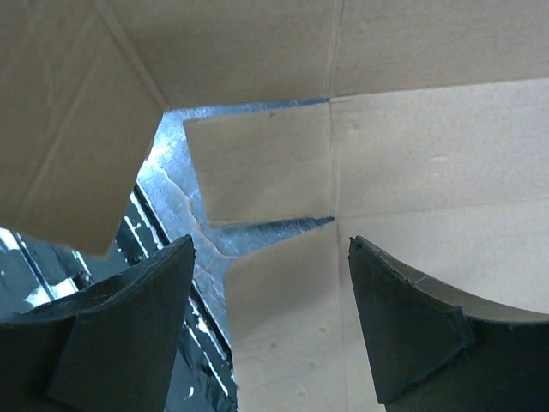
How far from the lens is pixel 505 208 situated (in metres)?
0.196

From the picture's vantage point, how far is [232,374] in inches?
7.11

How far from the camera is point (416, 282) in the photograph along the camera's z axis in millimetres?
93

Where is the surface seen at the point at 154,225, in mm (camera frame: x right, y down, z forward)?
(-63, 10, 177)

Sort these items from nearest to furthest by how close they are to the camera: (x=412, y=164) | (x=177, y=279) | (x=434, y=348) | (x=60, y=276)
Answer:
(x=434, y=348), (x=177, y=279), (x=60, y=276), (x=412, y=164)

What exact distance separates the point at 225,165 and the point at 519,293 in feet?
0.612

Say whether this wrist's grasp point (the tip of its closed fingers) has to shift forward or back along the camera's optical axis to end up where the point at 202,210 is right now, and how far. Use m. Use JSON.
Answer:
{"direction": "forward", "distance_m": 0.032}

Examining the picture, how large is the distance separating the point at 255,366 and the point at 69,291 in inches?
4.12

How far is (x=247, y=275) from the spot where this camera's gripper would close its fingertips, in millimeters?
41

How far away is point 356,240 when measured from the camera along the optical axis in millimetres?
141

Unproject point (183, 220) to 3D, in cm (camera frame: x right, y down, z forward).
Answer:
(-4.9, 0.7, 18.0)

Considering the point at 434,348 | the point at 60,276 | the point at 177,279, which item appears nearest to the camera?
the point at 434,348

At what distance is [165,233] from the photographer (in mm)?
178

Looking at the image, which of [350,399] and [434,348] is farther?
[350,399]

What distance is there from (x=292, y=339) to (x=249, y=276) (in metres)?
0.042

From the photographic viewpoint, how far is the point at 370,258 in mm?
119

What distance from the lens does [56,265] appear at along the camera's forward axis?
0.553 feet

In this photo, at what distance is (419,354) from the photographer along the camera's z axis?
7.9 cm

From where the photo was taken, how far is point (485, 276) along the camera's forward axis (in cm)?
19.5

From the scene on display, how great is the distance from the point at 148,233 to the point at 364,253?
0.370 ft

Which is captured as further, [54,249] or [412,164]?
[412,164]

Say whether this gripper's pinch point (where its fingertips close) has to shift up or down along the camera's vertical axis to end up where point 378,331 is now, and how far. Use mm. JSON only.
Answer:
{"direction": "down", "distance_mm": 24}

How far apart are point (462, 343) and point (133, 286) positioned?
78 mm

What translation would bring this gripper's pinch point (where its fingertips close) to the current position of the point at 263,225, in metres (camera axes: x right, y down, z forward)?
(-0.004, -0.007, 0.036)

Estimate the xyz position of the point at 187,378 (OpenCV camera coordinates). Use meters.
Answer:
(-0.046, 0.091, 0.177)

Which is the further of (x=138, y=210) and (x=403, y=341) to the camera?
(x=138, y=210)

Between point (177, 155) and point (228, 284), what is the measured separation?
0.245 feet
